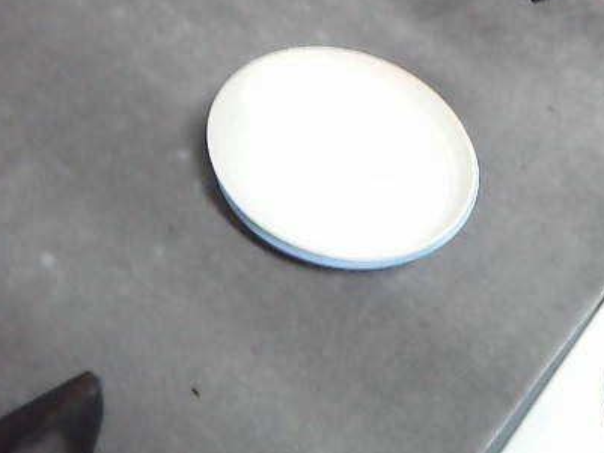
- the white plate span across (cm): 20.2
